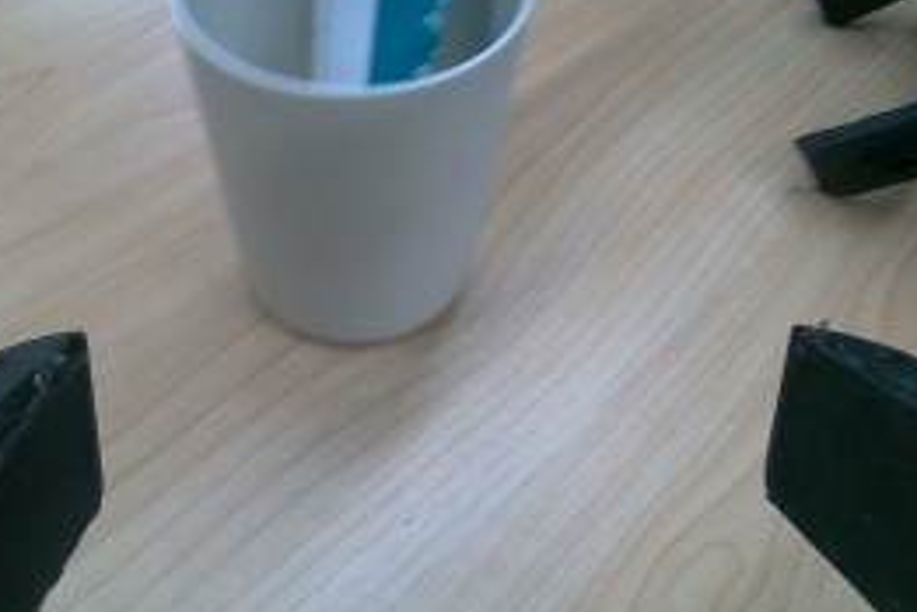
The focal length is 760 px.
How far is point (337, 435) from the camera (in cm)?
20.6
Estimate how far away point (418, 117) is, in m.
0.145
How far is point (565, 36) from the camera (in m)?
0.296
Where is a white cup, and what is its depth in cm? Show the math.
Position in the image: (355, 166)
Edges: (202, 115), (506, 128)
Apparent size = √((506 - 202)² + (128 - 115)²) = 304 px
True size ≈ 6.7 cm
Distance from the camera = focal length × true size / apparent size = 760 × 6.7 / 304 = 16.8 cm
